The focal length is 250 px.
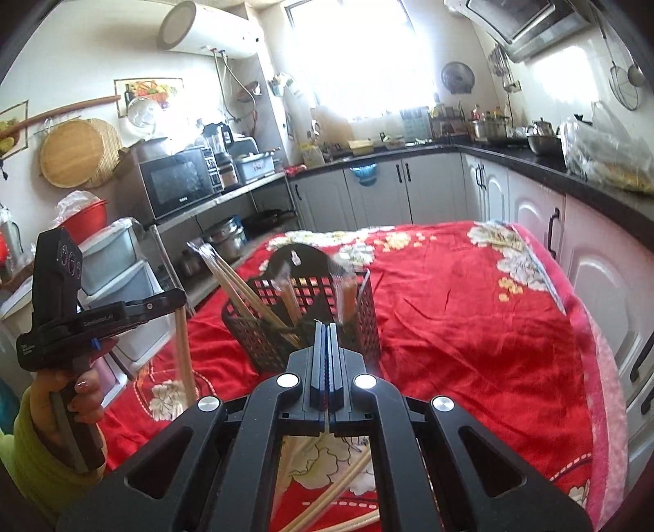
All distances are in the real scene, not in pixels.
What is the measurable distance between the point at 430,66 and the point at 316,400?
2.40m

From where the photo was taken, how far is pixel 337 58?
5.679 ft

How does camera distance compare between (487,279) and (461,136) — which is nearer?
(487,279)

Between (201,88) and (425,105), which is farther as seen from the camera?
(425,105)

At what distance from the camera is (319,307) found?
279 mm

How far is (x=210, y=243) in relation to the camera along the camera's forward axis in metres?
1.21

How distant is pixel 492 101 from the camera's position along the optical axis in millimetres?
1367

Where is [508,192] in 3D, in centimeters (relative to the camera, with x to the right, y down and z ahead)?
(66.1, -27.6, 69.6)

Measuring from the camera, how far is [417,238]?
1.852ft

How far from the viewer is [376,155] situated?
5.110ft

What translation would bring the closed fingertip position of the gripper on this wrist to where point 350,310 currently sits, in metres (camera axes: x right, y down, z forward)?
(0.021, -0.002, 0.081)

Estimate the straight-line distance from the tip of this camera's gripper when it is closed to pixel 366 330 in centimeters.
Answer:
13.5

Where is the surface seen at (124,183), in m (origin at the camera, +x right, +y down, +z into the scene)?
(-0.911, -0.387, 0.820)

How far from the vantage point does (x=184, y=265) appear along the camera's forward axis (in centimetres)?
122.2

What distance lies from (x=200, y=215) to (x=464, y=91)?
2252 millimetres

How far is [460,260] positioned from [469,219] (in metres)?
1.32

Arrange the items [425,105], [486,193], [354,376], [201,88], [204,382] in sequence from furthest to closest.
[425,105] → [201,88] → [486,193] → [204,382] → [354,376]

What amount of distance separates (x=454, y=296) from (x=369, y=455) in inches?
10.59

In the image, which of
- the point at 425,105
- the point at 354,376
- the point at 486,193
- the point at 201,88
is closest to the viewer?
the point at 354,376

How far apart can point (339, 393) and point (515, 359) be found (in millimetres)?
267

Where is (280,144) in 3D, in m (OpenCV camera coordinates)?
(-0.384, -1.071, 1.944)

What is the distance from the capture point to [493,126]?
3.478 ft

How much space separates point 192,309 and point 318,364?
1072 millimetres

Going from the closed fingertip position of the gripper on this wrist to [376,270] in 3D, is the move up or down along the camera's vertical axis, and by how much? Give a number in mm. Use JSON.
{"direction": "up", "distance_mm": 34}

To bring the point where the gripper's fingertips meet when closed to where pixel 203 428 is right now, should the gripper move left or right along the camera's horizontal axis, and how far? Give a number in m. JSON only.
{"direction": "left", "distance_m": 0.035}

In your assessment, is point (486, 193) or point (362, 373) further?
point (486, 193)

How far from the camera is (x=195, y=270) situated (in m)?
1.25
